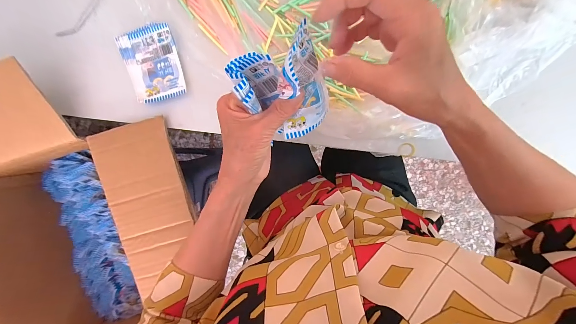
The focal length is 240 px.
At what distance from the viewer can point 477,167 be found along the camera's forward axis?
0.803 feet

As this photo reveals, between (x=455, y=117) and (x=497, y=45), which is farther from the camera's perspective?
(x=497, y=45)

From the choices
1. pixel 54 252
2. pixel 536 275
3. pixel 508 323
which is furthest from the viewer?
pixel 54 252

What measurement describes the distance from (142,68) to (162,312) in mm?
332

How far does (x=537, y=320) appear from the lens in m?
0.163

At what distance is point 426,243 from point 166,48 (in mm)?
413

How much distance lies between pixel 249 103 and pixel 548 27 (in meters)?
0.389

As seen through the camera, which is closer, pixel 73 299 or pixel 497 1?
pixel 497 1

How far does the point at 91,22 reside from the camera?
14.59 inches

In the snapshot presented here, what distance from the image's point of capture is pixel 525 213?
24.7cm

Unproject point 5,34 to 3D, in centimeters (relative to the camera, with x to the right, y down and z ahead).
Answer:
(-43.6, -19.8, 37.6)

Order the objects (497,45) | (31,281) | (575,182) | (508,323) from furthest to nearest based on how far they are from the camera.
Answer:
(31,281) > (497,45) > (575,182) > (508,323)

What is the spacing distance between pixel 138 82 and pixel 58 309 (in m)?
0.512

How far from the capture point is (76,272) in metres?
0.555

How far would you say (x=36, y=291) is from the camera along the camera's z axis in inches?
18.61

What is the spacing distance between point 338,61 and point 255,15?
0.229 m

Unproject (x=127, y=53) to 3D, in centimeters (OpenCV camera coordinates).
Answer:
(-24.1, -16.3, 36.4)

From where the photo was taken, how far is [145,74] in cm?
36.6

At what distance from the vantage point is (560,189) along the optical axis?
0.228m

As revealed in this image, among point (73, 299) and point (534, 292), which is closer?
point (534, 292)

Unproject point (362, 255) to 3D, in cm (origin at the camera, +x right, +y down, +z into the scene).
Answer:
(7.0, 8.8, 22.9)

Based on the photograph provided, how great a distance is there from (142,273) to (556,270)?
19.45 inches

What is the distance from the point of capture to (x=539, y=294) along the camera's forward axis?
0.177 metres
